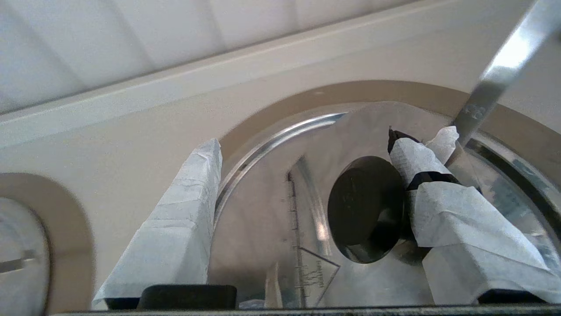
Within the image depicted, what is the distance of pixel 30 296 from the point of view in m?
0.170

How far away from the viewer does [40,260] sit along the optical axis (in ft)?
0.606
